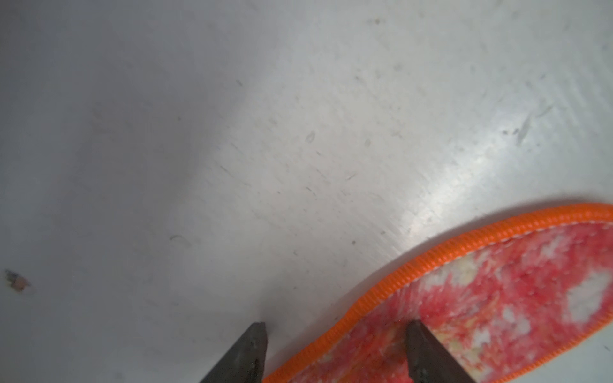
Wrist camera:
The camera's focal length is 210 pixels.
Question: Please say if the mottled red-and-white insole at 497,299 is on the left or right of the tool. Return JSON.
Answer: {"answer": "right"}

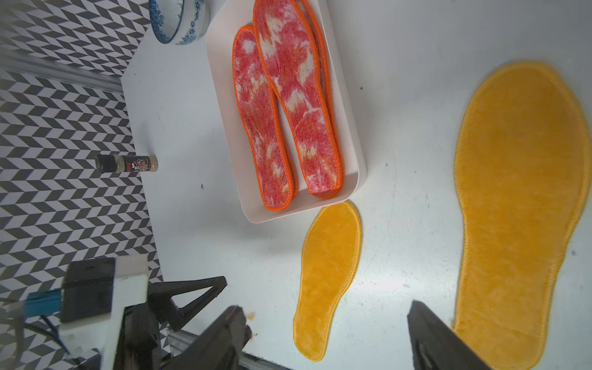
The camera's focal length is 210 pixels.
Question: Please say if the blue-and-white bowl at 192,28 is on the left or right of the tool. Return JSON.
Answer: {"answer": "left"}

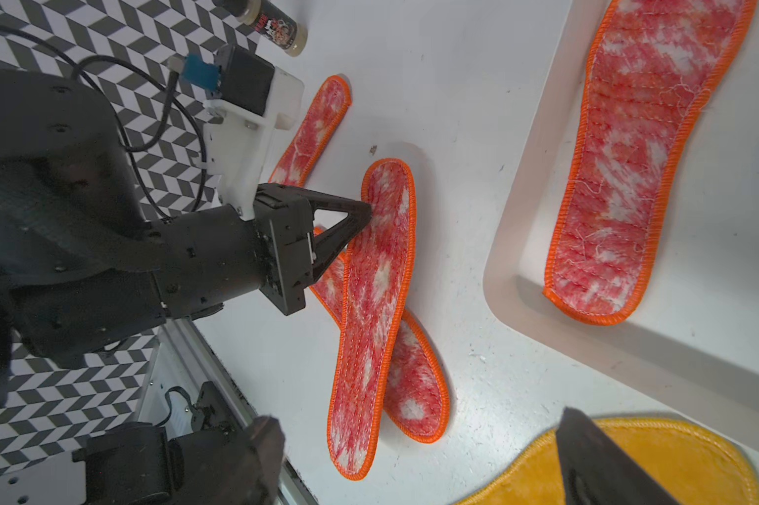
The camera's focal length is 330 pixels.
Question: Please say if the dark label at 275,27 is on the left or right of the tool. Return JSON.
Answer: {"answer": "left"}

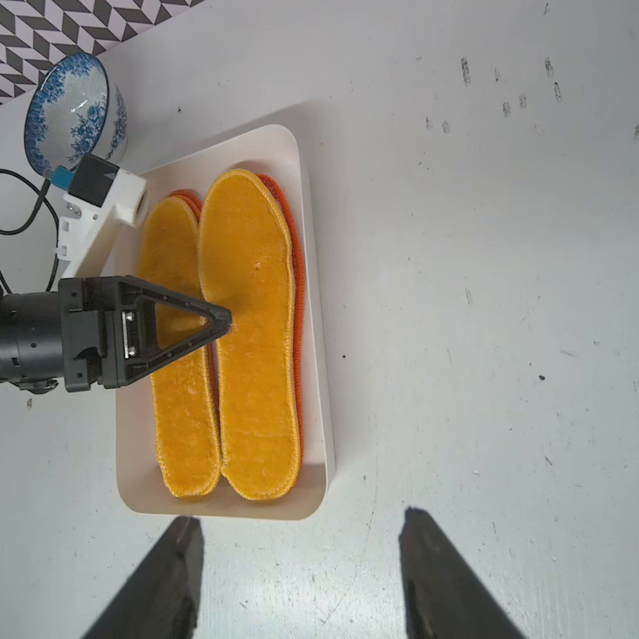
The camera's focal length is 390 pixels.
Question: Please say if the orange-edged insole at 298,276 is on the left or right of the tool. Return JSON.
Answer: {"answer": "right"}

